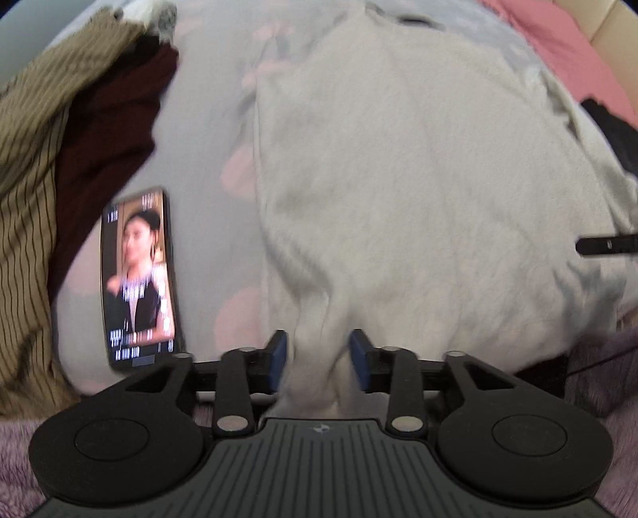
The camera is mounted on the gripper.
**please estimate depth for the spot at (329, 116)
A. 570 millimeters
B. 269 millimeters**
B

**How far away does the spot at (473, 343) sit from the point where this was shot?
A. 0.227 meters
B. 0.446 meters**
A

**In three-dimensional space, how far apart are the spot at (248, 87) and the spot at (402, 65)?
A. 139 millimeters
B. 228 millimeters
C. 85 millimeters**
B

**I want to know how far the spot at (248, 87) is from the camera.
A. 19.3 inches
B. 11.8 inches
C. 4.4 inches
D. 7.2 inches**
B

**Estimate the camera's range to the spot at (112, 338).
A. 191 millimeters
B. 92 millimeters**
A

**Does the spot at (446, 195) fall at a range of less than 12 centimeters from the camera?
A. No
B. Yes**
A

